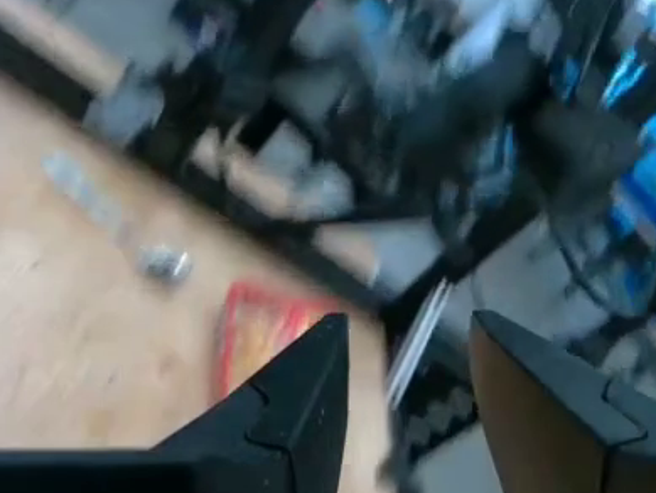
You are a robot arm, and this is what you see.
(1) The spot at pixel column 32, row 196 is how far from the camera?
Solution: 49.0 cm.
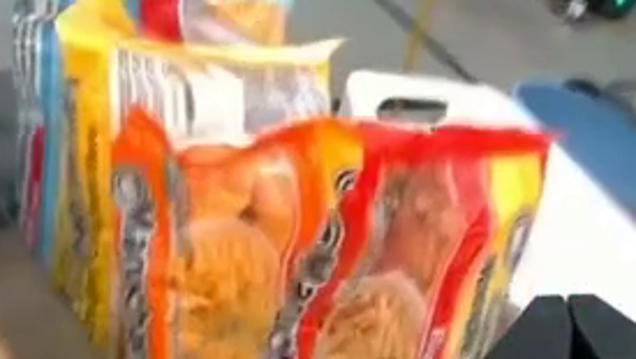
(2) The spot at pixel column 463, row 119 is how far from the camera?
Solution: 47.9 cm.
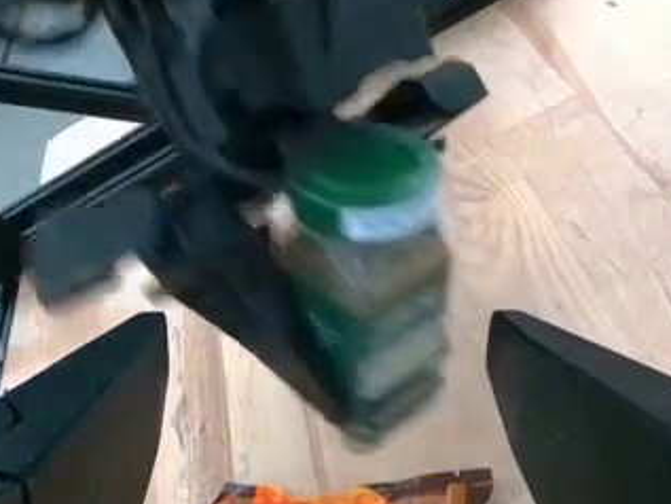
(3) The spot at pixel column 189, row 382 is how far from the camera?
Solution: 38.3 cm.
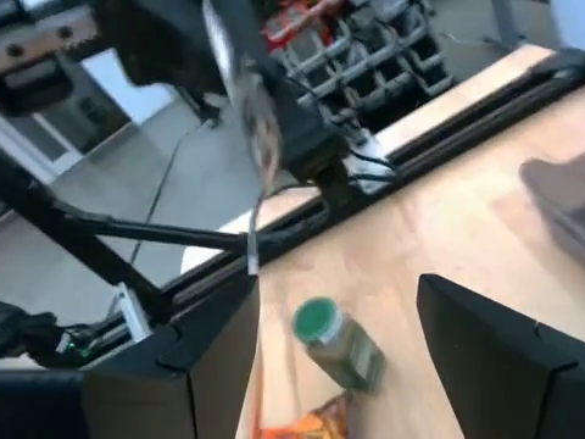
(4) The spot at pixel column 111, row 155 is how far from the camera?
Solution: 533.1 cm.
